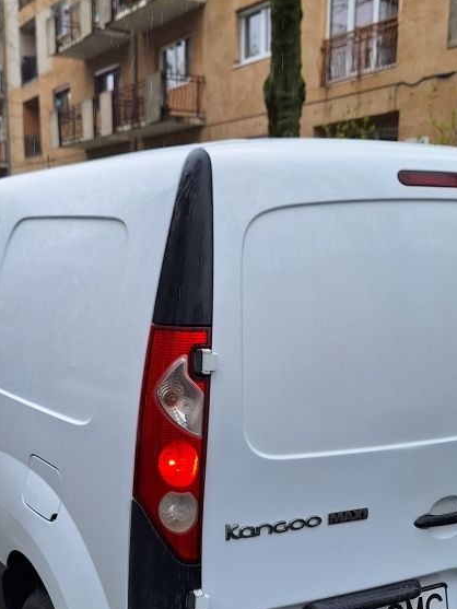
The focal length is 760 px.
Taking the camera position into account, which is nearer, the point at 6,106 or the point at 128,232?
the point at 128,232

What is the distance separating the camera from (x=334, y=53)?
14846mm

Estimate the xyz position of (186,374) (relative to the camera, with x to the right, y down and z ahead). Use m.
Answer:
(-0.10, 0.16, 1.71)

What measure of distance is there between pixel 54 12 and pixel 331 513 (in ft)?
91.4

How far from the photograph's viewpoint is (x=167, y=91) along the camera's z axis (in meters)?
19.5

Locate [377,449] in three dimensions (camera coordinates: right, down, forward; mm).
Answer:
(375, 368, 1914)

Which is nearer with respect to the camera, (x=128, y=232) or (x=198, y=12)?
(x=128, y=232)

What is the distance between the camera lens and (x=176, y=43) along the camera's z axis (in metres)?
19.8

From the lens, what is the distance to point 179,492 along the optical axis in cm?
170

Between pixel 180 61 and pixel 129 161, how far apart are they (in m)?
18.6

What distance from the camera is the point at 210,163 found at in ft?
5.84

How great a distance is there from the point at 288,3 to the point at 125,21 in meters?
15.2

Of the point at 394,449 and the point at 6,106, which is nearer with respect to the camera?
the point at 394,449

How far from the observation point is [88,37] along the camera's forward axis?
875 inches

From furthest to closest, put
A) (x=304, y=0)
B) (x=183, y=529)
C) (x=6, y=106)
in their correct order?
(x=6, y=106), (x=304, y=0), (x=183, y=529)

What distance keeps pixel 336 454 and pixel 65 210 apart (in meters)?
1.07

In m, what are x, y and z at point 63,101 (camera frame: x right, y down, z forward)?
(-5.69, -6.94, 26.71)

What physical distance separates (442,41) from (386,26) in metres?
1.37

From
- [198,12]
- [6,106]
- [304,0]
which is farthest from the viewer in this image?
[6,106]

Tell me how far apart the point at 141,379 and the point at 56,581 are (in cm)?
66

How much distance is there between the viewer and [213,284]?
1719 millimetres

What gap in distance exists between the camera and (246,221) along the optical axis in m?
1.78

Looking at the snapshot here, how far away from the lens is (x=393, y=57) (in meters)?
13.8
